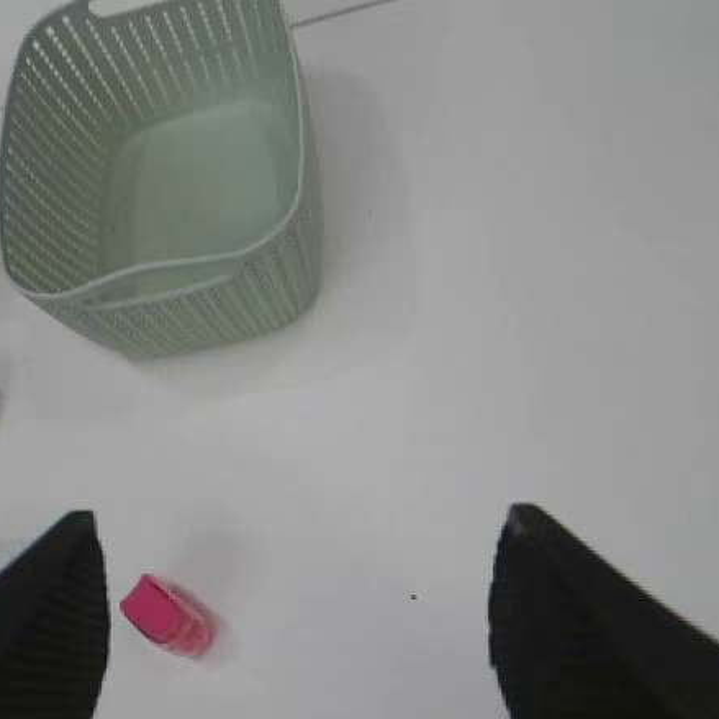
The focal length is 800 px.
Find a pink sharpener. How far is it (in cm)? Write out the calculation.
Location: (169, 613)
Edge pixels: (134, 588), (206, 649)
Size in pixels = √((206 − 134)² + (649 − 588)²) = 94 px
Physical size ≈ 4.3 cm
Distance from the camera = focal length × physical size ÷ size in pixels = 800 × 4.3 ÷ 94 = 36.6 cm
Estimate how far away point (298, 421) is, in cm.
40.6
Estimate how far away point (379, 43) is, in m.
0.513
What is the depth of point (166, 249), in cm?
47.4
